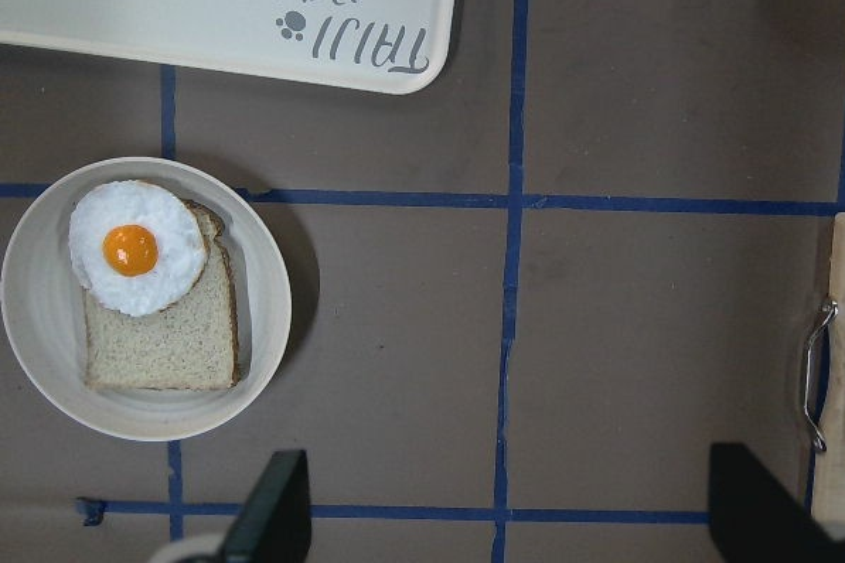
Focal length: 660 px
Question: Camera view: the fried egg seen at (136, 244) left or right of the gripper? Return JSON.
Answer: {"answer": "left"}

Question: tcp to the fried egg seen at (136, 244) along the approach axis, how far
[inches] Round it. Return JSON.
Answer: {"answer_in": 11}

